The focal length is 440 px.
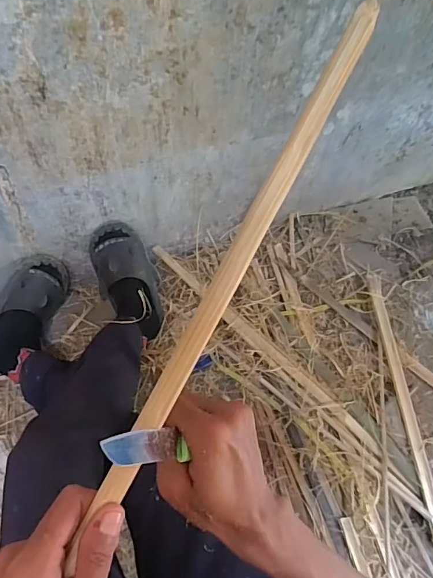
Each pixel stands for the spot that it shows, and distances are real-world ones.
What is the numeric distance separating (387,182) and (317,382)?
729mm

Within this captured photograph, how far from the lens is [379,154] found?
4.070 feet

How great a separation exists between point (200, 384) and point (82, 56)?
27.13 inches

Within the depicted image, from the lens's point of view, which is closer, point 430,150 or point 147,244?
point 147,244

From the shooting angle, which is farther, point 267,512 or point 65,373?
point 65,373

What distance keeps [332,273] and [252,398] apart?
16.92 inches

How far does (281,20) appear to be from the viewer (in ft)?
2.603

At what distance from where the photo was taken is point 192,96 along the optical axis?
33.34 inches

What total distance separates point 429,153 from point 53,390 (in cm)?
122.0

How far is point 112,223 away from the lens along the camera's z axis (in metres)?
1.029

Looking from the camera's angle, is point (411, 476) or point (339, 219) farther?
point (339, 219)

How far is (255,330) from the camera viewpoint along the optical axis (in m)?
1.055

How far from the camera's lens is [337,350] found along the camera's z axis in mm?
1080

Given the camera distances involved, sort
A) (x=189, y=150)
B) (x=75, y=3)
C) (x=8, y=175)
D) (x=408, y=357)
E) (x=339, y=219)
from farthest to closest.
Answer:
(x=339, y=219) → (x=408, y=357) → (x=189, y=150) → (x=8, y=175) → (x=75, y=3)

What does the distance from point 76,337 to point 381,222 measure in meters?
0.936

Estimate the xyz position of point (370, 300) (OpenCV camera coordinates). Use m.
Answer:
(0.403, 0.032, 1.156)

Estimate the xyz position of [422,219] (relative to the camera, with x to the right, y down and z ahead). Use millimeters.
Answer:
(630, -210, 1358)

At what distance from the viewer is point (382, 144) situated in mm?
1208

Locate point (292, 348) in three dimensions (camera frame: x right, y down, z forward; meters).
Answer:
(0.181, 0.143, 1.044)

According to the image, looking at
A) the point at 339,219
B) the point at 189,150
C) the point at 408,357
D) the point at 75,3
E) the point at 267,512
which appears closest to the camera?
the point at 267,512

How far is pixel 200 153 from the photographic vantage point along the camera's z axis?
96.4 centimetres

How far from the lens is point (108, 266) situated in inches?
38.76

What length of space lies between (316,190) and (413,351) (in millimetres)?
514
